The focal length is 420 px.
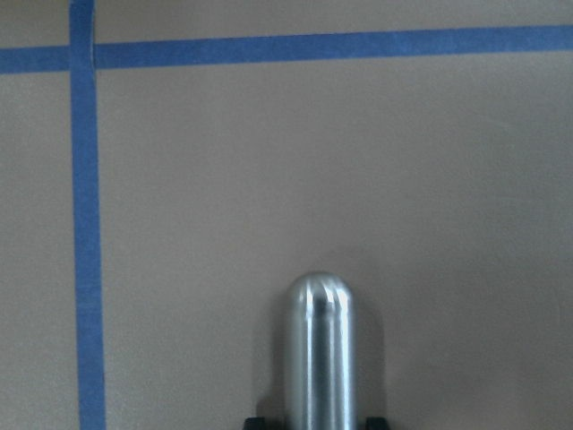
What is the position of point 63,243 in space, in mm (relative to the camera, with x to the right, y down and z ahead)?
(-83, 10, 154)

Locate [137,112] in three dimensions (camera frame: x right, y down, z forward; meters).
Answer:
(-0.056, -0.039, 0.155)

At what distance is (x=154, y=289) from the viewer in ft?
0.504

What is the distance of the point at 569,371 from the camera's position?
5.96 inches

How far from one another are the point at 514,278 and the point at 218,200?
0.369 ft

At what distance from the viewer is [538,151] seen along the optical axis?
0.153 m

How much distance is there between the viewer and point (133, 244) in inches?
6.07

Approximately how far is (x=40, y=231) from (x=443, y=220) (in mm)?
149

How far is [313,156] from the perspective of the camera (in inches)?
6.06

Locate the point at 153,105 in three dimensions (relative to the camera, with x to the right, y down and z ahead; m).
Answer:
(-0.050, -0.042, 0.155)

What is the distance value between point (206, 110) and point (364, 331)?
0.329 ft

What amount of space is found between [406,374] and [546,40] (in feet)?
0.439

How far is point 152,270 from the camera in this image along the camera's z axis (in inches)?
6.06

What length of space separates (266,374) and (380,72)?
11.9cm

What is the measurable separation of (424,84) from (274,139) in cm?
5.9

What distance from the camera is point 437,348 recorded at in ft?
0.499

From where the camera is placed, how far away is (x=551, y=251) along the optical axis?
0.500 ft

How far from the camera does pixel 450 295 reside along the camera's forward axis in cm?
15.2
